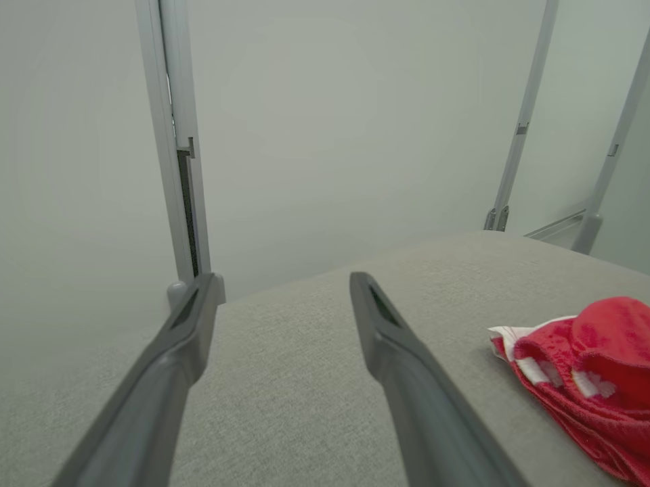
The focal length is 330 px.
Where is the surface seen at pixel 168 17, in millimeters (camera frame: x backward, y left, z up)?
(-474, 229, 336)

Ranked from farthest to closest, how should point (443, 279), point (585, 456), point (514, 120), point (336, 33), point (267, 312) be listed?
point (514, 120) > point (336, 33) > point (443, 279) > point (267, 312) > point (585, 456)

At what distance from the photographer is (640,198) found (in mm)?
1001

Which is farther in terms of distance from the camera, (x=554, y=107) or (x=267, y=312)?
(x=554, y=107)

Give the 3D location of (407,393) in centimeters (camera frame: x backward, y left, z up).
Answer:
(-7.0, -1.7, -3.2)

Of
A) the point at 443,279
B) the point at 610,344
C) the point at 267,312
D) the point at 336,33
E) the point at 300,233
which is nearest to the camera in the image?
the point at 610,344

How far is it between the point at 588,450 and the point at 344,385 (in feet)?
0.51

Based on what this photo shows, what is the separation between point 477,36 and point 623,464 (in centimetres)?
93.6

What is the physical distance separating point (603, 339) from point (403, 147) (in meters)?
0.66

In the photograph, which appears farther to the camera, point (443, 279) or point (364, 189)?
point (364, 189)

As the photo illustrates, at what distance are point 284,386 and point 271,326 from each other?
3.22 inches

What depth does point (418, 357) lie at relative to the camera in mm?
76

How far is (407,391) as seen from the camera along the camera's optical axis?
7.1cm

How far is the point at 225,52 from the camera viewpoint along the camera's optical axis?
53.5cm

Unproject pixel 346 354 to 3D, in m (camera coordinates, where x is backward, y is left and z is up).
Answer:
(-0.276, -0.018, -0.093)

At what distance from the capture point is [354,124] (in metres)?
0.73

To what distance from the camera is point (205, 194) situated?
0.60m

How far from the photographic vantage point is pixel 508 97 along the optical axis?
102.0cm

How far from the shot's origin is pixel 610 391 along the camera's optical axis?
22.6cm

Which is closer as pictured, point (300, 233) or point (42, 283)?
point (42, 283)

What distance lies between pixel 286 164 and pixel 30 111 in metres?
0.42

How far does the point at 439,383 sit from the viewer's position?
0.07 m

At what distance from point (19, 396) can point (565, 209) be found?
5.995ft
